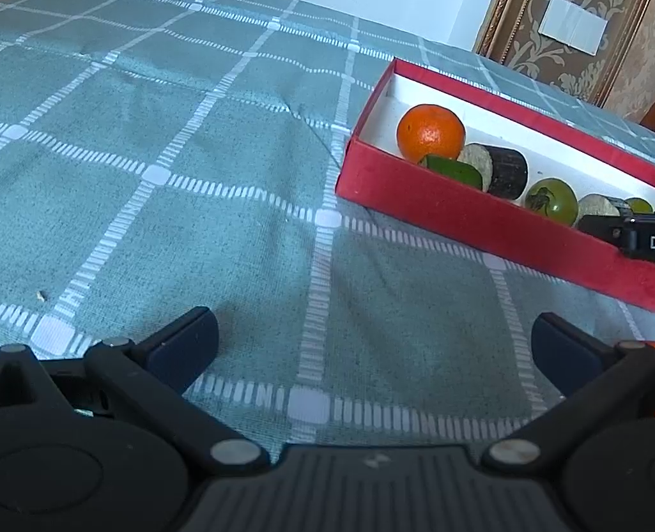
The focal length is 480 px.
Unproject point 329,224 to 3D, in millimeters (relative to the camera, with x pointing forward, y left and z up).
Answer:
(225, -1, 20)

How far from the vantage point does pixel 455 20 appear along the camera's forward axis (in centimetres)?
82.6

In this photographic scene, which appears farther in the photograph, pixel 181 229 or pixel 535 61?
pixel 535 61

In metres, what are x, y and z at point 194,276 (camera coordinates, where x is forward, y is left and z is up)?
(0.177, 0.051, -0.005)

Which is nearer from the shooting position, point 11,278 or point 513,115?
point 11,278

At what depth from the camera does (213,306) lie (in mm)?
168

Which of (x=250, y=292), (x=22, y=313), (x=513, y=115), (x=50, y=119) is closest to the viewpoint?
(x=22, y=313)

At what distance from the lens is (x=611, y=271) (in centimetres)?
22.5

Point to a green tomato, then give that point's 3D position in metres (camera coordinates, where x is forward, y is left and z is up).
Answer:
(550, 199), at (0.250, -0.127, 0.036)

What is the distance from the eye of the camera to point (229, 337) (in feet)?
0.529

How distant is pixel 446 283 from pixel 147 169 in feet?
0.500

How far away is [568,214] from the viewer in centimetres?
25.3

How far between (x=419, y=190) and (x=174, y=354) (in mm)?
148

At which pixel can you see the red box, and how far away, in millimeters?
(439, 205), 228 millimeters

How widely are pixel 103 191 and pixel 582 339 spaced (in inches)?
7.65

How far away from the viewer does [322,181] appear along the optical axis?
0.823ft

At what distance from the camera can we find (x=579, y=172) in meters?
0.361

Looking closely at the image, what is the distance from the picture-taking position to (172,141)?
0.242m

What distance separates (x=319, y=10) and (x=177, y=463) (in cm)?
62.0

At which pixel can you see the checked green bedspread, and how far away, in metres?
[89, 154], 0.213 metres

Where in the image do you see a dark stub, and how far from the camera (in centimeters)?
(500,170), 25.2 centimeters
